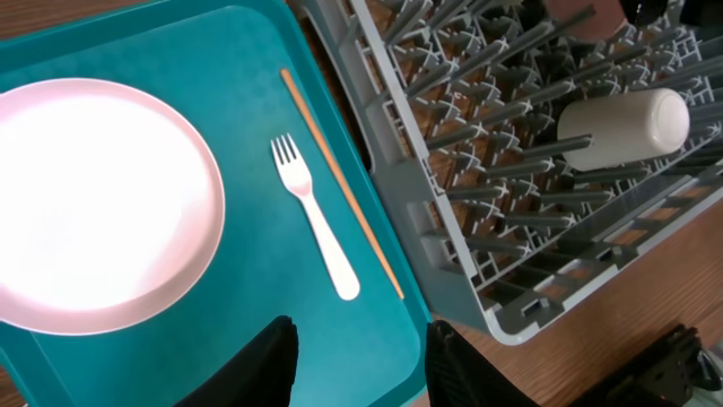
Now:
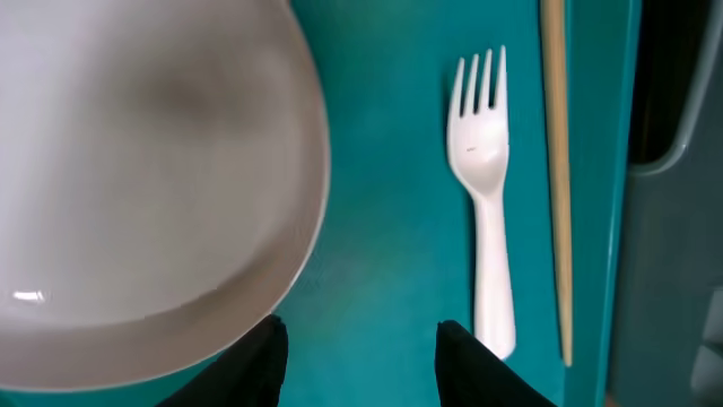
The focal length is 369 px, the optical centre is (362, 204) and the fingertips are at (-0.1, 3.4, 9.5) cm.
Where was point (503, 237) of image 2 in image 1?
[322, 216]
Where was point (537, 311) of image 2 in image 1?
[365, 263]
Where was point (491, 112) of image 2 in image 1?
[296, 160]
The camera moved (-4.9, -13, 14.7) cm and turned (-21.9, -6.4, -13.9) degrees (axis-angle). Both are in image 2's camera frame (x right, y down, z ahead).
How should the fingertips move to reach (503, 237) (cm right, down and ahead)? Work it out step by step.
Match in image 1: (322, 216)
Lens distortion: small
Without the rotation = (322, 216) rotated by (21.9, 6.4, 13.9) degrees = (378, 65)
Shift in y = 65 − 237 = -172 px
Pixels from centre = 65 − 204 = -139 px
Depth = (focal length × move down − pixels from centre × move ahead) / shift = (369 × (-13) − (-139) × 14.7) / (-172) = (-4797 − (-2043.3)) / (-172) = -2753.7 / (-172) = 16.0 cm
Right of the camera = (x − centre x) × depth / focal length = (503 − 362) × 16.0 / 369 = 6.1 cm
Down from the camera = (y − centre y) × depth / focal length = (237 − 204) × 16.0 / 369 = 1.4 cm
From the fingertips = (right, down, depth) − fingertips = (6.1, 1.4, 16.0) − (-0.1, 3.4, 9.5) = (6.2, -2.0, 6.5) cm
If I closed now, would that point be between the fingertips? no
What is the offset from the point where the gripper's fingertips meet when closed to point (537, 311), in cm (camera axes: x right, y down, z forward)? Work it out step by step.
Match in image 1: (365, 263)
Lens distortion: small
Without the rotation = (365, 263) rotated by (21.9, 6.4, 13.9) degrees = (410, 125)
Shift in y = 125 − 311 = -186 px
Pixels from centre = 125 − 204 = -79 px
Depth = (focal length × move down − pixels from centre × move ahead) / shift = (369 × (-13) − (-79) × 14.7) / (-186) = (-4797 − (-1161.3)) / (-186) = -3635.7 / (-186) = 19.5 cm
Right of the camera = (x − centre x) × depth / focal length = (537 − 362) × 19.5 / 369 = 9.2 cm
Down from the camera = (y − centre y) × depth / focal length = (311 − 204) × 19.5 / 369 = 5.7 cm
From the fingertips = (right, down, depth) − fingertips = (9.2, 5.7, 19.5) − (-0.1, 3.4, 9.5) = (9.3, 2.3, 10.0) cm
If I closed now, would that point be between the fingertips? no
